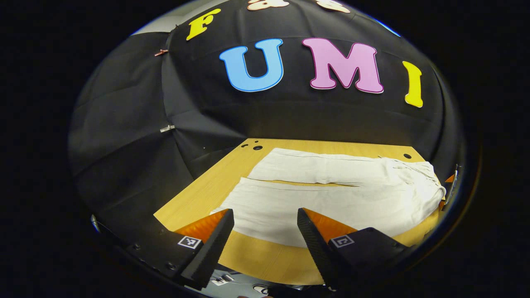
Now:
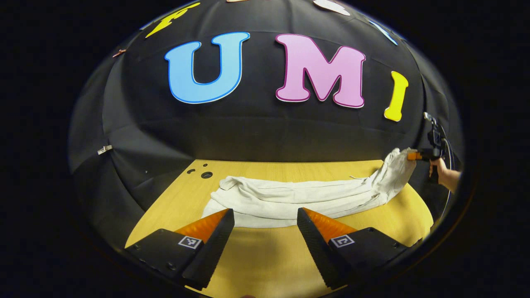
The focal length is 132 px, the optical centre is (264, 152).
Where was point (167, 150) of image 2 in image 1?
[225, 129]
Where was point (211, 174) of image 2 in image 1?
[261, 147]
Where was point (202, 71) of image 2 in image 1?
[253, 68]
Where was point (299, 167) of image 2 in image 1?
[334, 145]
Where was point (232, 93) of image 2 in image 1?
[278, 83]
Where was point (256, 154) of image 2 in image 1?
[299, 132]
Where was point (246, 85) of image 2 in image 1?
[287, 78]
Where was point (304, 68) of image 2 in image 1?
[328, 64]
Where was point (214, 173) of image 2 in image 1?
[263, 146]
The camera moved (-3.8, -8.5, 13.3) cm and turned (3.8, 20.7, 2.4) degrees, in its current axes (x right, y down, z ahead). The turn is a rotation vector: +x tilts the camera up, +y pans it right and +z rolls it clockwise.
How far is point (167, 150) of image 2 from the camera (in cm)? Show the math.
Match in image 1: (225, 129)
Lens distortion: too large to triangulate
Depth ≈ 53.7 cm
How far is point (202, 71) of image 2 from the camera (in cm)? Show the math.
Match in image 1: (253, 68)
Lens distortion: too large to triangulate
Depth ≈ 33.3 cm
